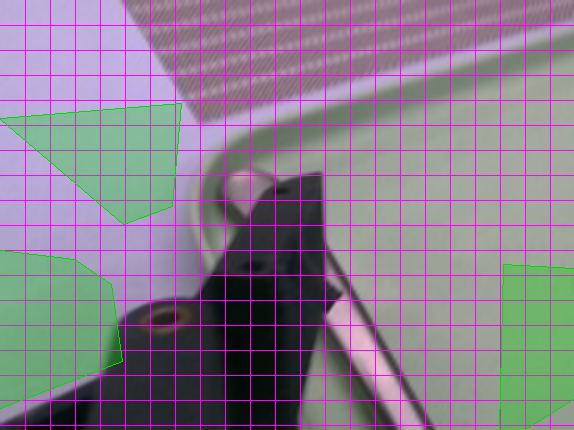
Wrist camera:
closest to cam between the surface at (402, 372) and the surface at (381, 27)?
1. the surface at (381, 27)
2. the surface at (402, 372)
2
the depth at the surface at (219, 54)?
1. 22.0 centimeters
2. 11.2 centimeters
1
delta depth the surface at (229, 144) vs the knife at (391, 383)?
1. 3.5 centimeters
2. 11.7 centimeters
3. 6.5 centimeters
1
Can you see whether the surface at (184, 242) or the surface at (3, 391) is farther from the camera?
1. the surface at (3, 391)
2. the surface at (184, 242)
2
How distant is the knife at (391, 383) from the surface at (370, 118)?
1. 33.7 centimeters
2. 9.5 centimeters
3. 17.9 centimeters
2
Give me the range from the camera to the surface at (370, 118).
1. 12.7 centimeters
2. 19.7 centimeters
2
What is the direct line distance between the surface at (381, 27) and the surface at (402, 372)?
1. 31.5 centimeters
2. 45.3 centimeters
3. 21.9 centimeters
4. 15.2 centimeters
4
